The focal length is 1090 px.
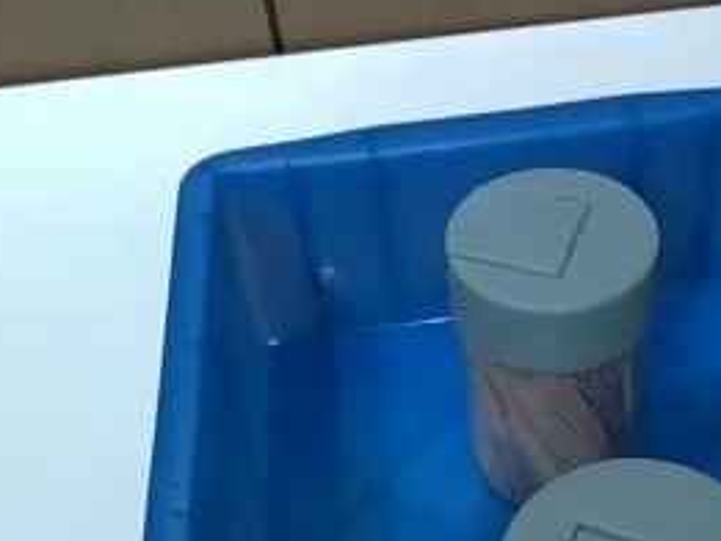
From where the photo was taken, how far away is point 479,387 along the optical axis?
25.8cm

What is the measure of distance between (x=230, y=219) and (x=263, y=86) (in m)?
0.159

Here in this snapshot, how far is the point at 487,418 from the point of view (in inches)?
10.47

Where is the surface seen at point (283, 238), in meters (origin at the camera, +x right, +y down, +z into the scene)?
(-0.021, -0.009, 0.316)

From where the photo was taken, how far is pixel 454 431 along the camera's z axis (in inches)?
12.08

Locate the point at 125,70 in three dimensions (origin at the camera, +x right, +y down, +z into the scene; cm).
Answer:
(-9.8, -8.4, 46.9)

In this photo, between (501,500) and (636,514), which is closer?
(636,514)

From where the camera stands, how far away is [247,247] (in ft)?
1.029

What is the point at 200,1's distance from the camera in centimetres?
44.9

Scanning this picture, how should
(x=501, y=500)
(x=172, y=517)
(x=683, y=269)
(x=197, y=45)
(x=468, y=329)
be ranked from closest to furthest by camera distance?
1. (x=172, y=517)
2. (x=468, y=329)
3. (x=501, y=500)
4. (x=683, y=269)
5. (x=197, y=45)

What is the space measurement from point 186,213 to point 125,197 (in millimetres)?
135

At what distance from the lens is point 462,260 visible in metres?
0.232

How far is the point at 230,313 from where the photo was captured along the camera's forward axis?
0.291 metres

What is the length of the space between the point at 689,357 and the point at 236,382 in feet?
0.431

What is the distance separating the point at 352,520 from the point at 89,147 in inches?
8.14

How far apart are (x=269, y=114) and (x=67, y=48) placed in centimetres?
9.3

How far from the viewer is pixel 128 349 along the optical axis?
0.355 m

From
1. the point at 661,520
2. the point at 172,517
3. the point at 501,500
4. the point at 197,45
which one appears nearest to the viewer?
the point at 661,520

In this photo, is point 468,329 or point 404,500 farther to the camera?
point 404,500

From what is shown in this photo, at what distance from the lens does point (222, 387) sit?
26.2cm

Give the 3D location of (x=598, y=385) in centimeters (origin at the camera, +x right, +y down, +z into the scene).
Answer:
(5.4, 2.6, 24.5)

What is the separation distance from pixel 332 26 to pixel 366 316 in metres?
0.169

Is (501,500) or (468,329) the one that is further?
(501,500)
